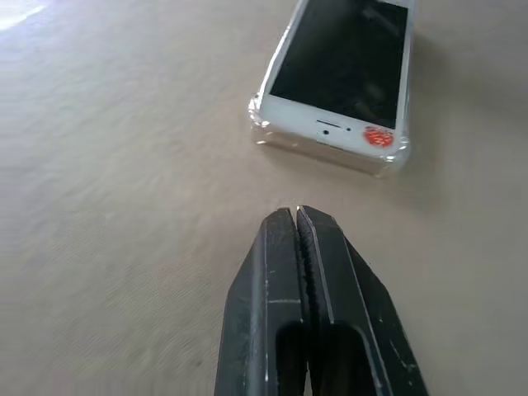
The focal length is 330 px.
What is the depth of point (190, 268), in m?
0.11
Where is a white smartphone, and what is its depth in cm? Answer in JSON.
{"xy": [334, 87], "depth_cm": 13.7}
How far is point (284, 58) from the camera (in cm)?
14.2
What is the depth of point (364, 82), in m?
0.14
